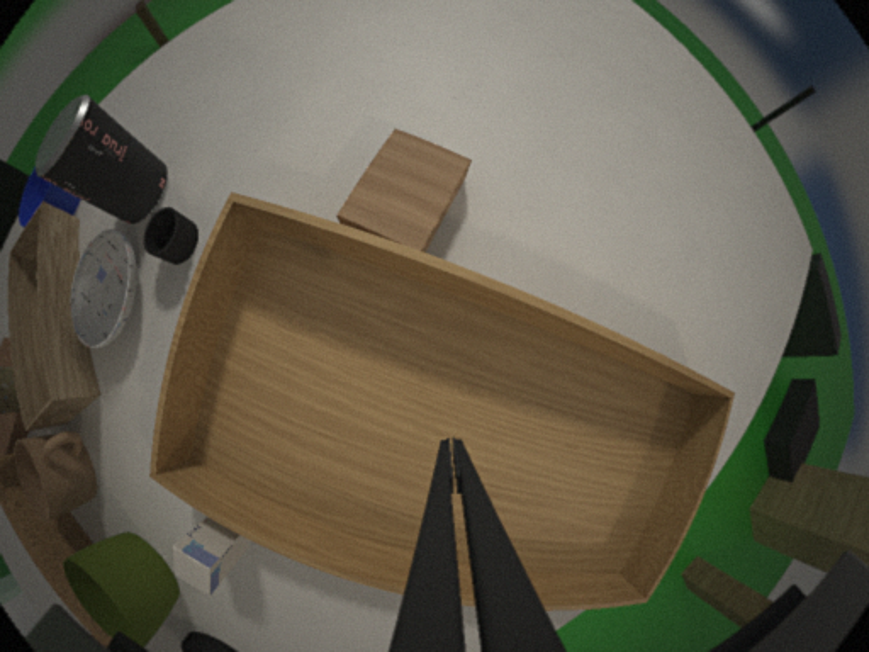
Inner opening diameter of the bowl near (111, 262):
0.098m
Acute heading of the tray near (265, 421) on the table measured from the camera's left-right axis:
20°
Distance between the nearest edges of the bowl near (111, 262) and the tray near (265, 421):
0.085m
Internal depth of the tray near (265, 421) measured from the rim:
0.044m
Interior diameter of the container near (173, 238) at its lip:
0.033m
